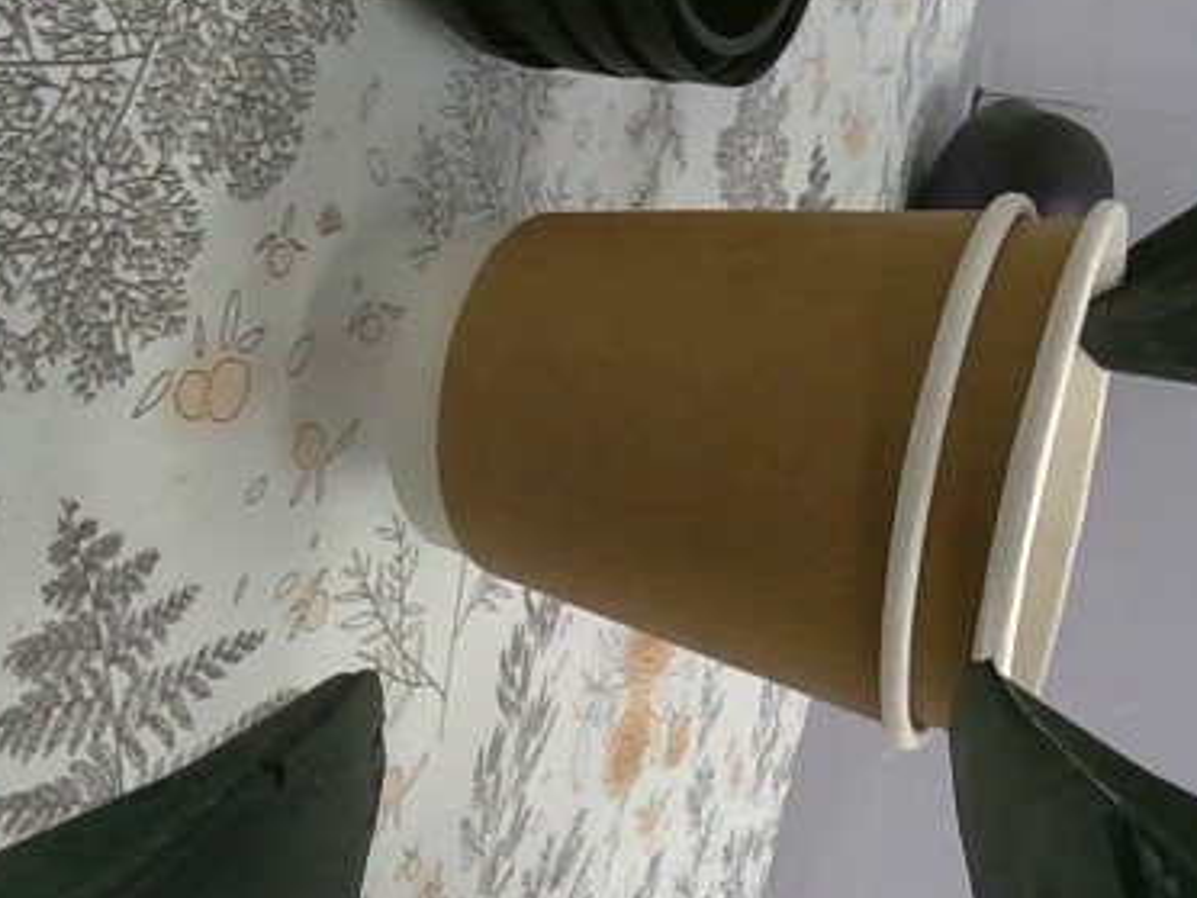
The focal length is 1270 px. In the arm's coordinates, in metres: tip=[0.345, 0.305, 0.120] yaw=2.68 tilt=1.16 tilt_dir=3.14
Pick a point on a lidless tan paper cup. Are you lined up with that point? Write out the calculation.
Lidless tan paper cup: pixel (651, 410)
Going straight down, the gripper lands at: (54, 529)
Gap right in the image ≈ 0.049 m
Gap up in the image ≈ 0.016 m
Image right, in the arm's axes = (cos(yaw), sin(yaw)) = (cos(2.68), sin(2.68)) = (-0.895, 0.445)
Image up, in the arm's axes = (-sin(yaw), cos(yaw)) = (-0.445, -0.895)
Move = gap right · image right + gap up · image up = 0.049 · (-0.895, 0.445) + 0.016 · (-0.445, -0.895) = (-0.051, 0.007) m
Target = tip + move = (0.345, 0.305) + (-0.051, 0.007) = (0.294, 0.312) m
Length of the move = √((-0.051)² + 0.007²) = 0.051 m
Lined up (within 0.02 m)? 0.051 ≥ 0.02, so no
